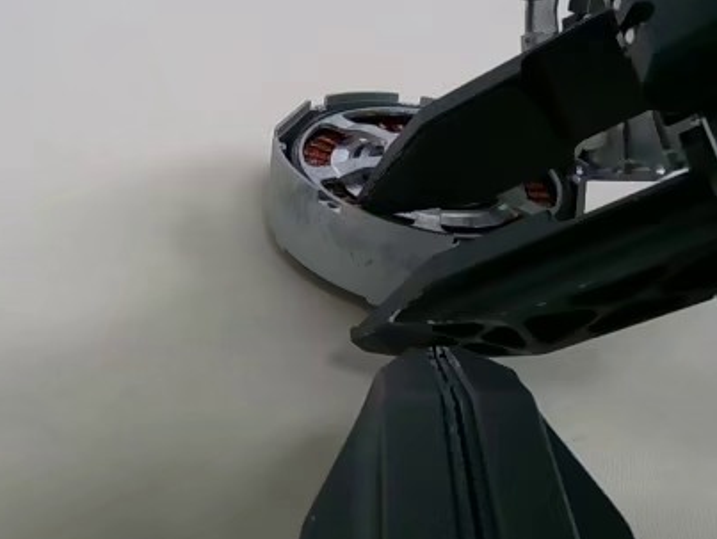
Input: what is distance of point 643,287 to the camera
(Unit: meters) Return JSON.
Output: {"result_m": 0.112}
Input: Which has the lower depth value, point 207,182 or point 281,337? Return JSON.
Output: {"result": "point 281,337"}
Input: how far apart point 652,440 and point 643,287
(Unit: meters) Return JSON.
Output: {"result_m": 0.060}
Input: How distant is point 253,237 from point 559,52 in meters? Return JSON.
Output: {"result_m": 0.096}
Input: i need the depth for point 559,52
(Unit: meters) Return JSON.
Output: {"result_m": 0.143}
